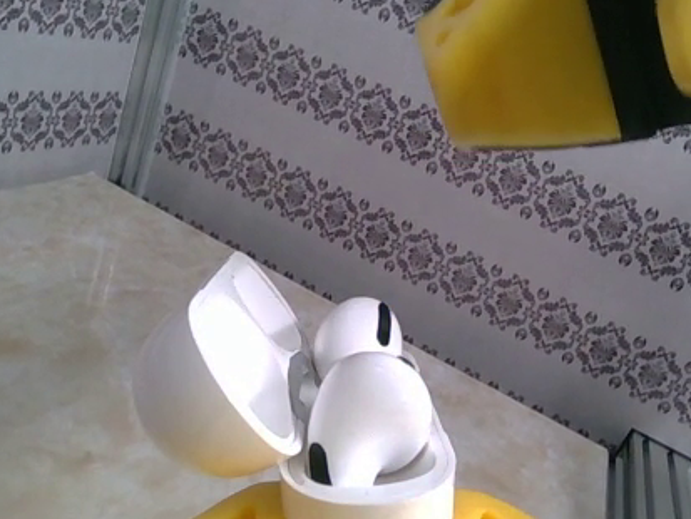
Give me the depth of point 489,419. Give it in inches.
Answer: 25.8
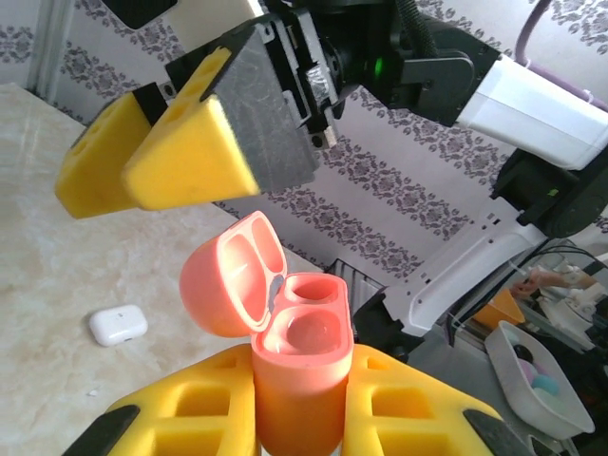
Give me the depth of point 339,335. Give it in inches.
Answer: 3.1
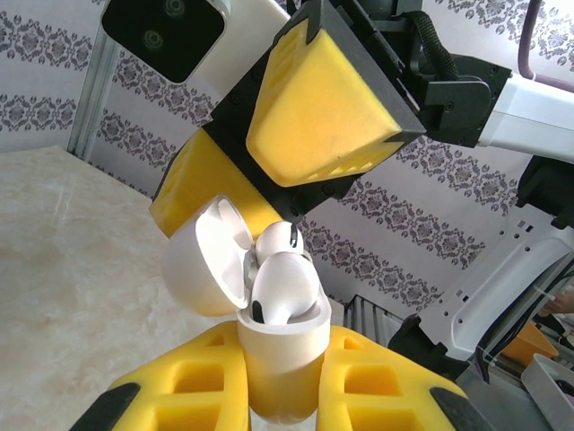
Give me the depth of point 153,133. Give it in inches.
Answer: 31.2
